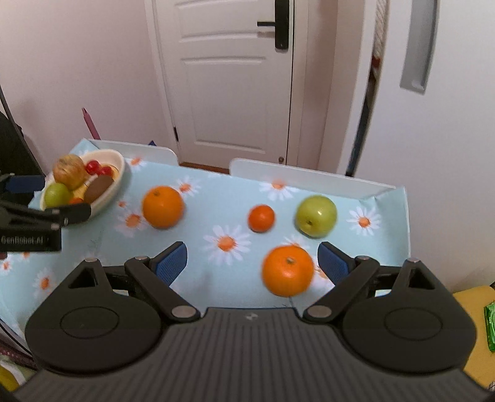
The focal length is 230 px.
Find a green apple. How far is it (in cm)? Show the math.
Location: (317, 212)
Endpoints: (304, 233), (328, 198)
Apparent span = sqrt((328 - 304)^2 + (233 - 198)^2) = 42 px
Actual span: about 5.4 cm
Distance from the camera = focal length * actual span / apparent span = 230 * 5.4 / 42 = 29.6 cm
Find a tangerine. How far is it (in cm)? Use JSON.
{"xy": [287, 271], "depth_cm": 22.3}
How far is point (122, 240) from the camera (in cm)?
29.9
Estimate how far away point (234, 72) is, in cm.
111.7
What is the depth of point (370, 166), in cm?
37.9
